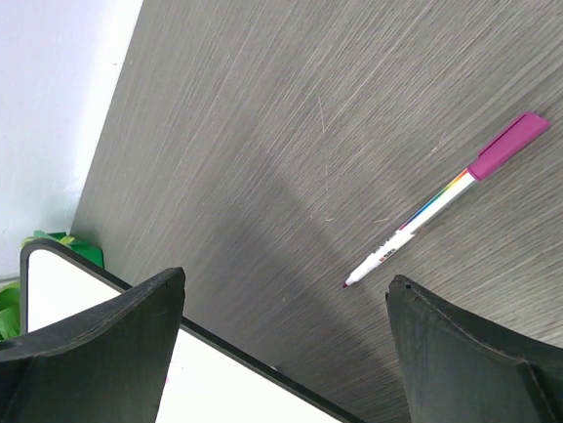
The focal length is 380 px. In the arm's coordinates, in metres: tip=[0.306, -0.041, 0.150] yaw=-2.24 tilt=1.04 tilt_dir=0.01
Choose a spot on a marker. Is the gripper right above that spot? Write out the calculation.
Marker: at (529, 126)
Where the gripper would land: (440, 244)
Error right in the image ≈ 0.048 m
Error up in the image ≈ 0.067 m
Image right, in the arm's axes = (cos(yaw), sin(yaw)) = (cos(-2.24), sin(-2.24)) = (-0.620, -0.784)
Image up, in the arm's axes = (-sin(yaw), cos(yaw)) = (0.784, -0.620)
Move = error right × image right + error up × image up = 0.048 × (-0.620, -0.784) + 0.067 × (0.784, -0.620) = (0.023, -0.079) m
Target = tip + move = (0.306, -0.041) + (0.023, -0.079) = (0.329, -0.120) m
Length of the move = √(0.023² + (-0.079)²) = 0.082 m
Lined up (within 0.02 m)? 0.082 ≥ 0.02, so no
